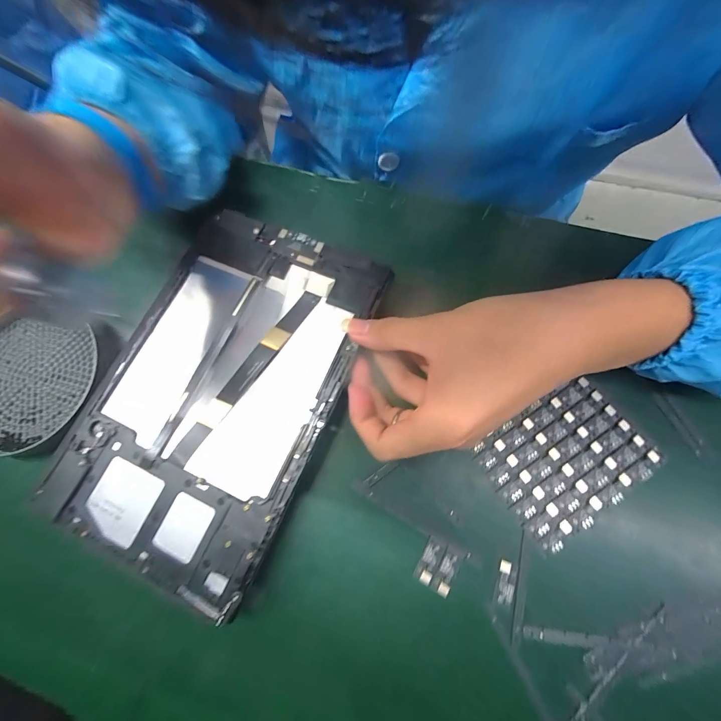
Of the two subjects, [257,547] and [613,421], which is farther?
[613,421]

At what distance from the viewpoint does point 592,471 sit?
0.676 ft

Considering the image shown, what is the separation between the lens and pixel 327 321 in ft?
0.734

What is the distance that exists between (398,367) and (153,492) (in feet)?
0.585

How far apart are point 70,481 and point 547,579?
0.307 m

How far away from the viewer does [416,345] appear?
186mm

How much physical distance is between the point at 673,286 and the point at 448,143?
0.197 meters

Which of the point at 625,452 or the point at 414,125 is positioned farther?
the point at 414,125

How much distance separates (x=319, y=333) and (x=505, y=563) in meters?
0.193

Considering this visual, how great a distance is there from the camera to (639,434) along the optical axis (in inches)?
8.24

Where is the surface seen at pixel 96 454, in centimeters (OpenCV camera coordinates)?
(-17.3, 6.2, 20.5)

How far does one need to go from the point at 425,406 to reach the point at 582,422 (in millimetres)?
124

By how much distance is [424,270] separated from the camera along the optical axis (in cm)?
29.1

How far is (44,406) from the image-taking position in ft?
0.775

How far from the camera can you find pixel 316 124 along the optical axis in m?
0.297

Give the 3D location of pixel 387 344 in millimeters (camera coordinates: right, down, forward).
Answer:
(17, -10, 197)

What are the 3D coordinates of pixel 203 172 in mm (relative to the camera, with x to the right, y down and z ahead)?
(-115, -139, 230)

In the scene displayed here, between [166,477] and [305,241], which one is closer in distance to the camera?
[166,477]

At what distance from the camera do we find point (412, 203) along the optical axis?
28.4cm

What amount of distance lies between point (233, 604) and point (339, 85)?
0.365m

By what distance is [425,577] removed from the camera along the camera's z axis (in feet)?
0.647
